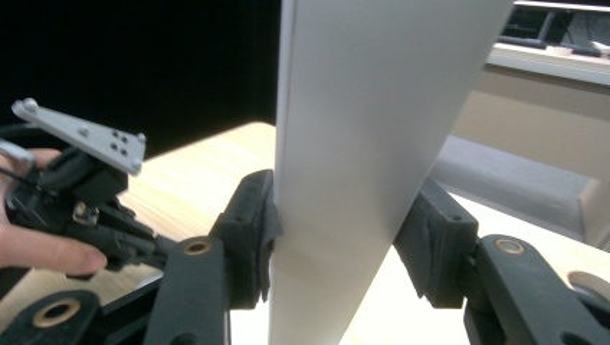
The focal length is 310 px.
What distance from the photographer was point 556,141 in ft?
4.199

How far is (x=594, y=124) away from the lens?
118.8 centimetres

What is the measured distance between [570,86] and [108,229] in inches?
60.65

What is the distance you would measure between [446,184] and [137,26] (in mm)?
1623

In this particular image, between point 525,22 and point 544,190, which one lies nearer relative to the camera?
point 544,190

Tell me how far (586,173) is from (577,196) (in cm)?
68.2

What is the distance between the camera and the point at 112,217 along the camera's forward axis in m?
0.234

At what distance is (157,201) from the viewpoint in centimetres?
38.1

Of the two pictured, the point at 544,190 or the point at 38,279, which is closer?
the point at 38,279

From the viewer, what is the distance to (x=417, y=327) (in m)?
0.266

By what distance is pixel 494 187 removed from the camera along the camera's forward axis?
1.794m

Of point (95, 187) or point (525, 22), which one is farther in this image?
point (525, 22)

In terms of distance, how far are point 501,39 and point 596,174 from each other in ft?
2.301

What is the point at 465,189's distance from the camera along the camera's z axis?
1.740 metres

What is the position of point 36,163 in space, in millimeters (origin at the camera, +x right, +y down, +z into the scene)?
(-183, -6, 212)

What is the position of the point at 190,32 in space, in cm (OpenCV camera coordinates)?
(-39.2, -48.4, 107.2)

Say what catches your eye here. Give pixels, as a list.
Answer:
- post [360, 144]

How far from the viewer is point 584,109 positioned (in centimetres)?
118.6
